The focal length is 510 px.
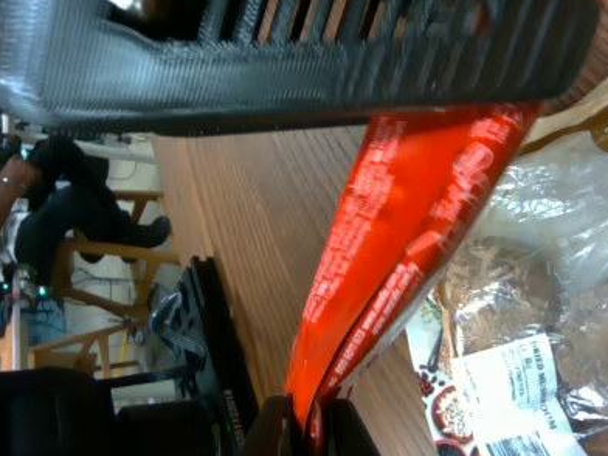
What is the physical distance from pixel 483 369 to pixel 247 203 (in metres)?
0.26

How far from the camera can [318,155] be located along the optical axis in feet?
1.08

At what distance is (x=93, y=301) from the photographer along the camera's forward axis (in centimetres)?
212.9

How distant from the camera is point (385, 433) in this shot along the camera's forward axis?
252 millimetres

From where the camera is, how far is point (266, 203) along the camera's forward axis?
14.94 inches

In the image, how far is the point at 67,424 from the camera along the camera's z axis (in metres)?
0.26

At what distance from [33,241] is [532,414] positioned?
1.91 metres

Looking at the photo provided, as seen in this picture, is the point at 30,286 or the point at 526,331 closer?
the point at 526,331

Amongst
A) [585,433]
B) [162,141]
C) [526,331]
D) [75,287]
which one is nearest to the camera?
[585,433]

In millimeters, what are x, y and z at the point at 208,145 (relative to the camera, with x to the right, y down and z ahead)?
(-90, -78, 482)

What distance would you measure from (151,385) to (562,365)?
268 millimetres

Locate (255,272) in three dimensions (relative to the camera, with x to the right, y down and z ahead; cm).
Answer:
(-3.7, 3.3, 38.0)

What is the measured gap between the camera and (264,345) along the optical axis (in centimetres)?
35.7

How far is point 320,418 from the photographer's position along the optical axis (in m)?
0.08

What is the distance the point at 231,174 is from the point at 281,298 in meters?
0.14

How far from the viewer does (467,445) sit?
183 millimetres

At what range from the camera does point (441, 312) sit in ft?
0.64

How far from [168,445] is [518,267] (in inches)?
9.21

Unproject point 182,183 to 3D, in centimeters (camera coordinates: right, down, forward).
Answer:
(-12.5, -4.5, 52.2)

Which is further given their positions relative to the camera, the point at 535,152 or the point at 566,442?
the point at 535,152

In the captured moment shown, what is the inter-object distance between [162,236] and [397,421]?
6.788 feet

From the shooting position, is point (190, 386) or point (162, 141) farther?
point (162, 141)

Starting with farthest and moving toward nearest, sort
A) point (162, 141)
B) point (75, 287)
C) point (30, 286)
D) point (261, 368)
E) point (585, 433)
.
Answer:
point (75, 287), point (30, 286), point (162, 141), point (261, 368), point (585, 433)
